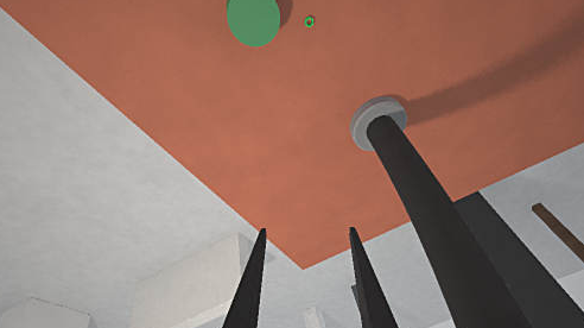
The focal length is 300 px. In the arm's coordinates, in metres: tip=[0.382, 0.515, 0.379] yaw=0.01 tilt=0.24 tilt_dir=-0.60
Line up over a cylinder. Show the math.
Cylinder: pixel (252, 13)
Where the gripper would land: (251, 23)
Offset right in the picture: about 0.002 m
Offset up in the picture: about 0.009 m
Picture right, in the arm's axes = (cos(yaw), sin(yaw)) = (cos(0.01), sin(0.01)) = (1.000, 0.010)
Picture up, in the arm's axes = (-sin(yaw), cos(yaw)) = (-0.010, 1.000)
Move = offset right * picture right + offset up * picture up = 0.002 * (1.000, 0.010) + 0.009 * (-0.010, 1.000) = (0.002, 0.009) m
Goal = tip + move = (0.382, 0.515) + (0.002, 0.009) = (0.384, 0.524) m
Length of the move = sqrt(0.002^2 + 0.009^2) = 0.009 m
Already lined up (within 0.02 m)? 0.009 < 0.02, so yes
